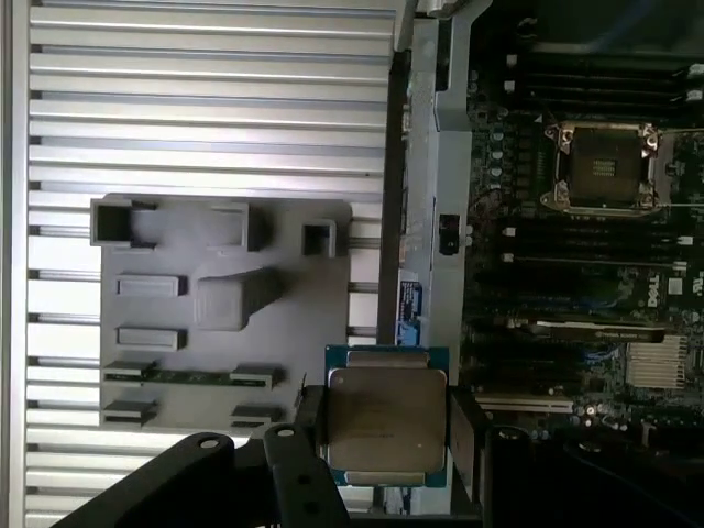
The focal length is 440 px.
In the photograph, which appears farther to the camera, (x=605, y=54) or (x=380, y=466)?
(x=605, y=54)

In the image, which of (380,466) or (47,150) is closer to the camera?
(380,466)

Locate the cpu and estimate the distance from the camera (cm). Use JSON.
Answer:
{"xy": [386, 424], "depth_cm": 15.7}

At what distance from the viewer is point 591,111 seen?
354 millimetres

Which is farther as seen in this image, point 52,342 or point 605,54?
point 52,342

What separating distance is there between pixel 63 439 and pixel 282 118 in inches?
13.96

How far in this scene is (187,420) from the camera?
0.387 meters

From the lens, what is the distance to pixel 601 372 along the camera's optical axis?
365 mm

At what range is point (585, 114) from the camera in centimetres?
35.4

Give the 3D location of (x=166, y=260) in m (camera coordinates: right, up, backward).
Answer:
(-0.163, 0.008, -0.380)

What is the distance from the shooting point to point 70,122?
1.252 ft

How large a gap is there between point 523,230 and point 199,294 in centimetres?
25.6

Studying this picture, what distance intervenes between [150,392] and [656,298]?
0.445 metres

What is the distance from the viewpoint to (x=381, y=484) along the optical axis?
0.160 meters

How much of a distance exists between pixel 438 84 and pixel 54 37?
360 millimetres

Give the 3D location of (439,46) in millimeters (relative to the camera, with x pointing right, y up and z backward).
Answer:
(44, 115, -222)

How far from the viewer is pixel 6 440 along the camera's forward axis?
15.58 inches

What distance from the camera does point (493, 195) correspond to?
14.07 inches
